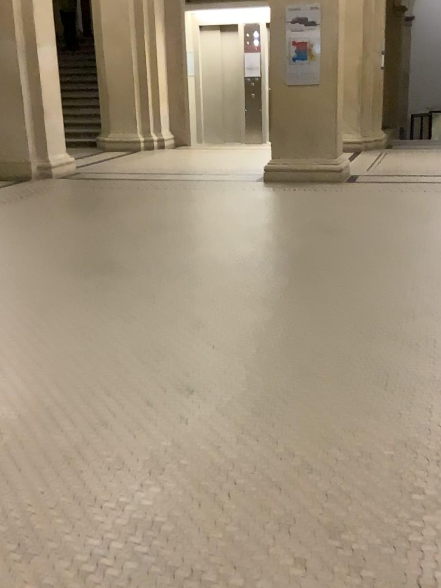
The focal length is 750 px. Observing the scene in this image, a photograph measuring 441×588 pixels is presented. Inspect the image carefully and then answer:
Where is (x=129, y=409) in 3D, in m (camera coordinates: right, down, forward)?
(-0.38, 0.49, 3.21)

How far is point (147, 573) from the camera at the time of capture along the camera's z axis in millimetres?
2186

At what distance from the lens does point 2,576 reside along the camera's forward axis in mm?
2195

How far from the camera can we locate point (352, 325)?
4116 millimetres

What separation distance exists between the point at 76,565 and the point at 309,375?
158cm

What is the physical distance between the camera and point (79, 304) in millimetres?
4633

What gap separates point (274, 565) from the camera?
2.19m

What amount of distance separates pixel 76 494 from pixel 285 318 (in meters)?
1.95

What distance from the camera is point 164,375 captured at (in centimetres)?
356

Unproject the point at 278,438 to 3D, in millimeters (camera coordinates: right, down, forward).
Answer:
(223, 560, 2925)

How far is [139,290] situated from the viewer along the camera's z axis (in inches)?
192

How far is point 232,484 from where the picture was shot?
2.62 meters

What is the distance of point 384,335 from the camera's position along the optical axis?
3947 mm

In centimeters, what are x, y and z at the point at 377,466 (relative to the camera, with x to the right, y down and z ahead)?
(56, 62, 270)
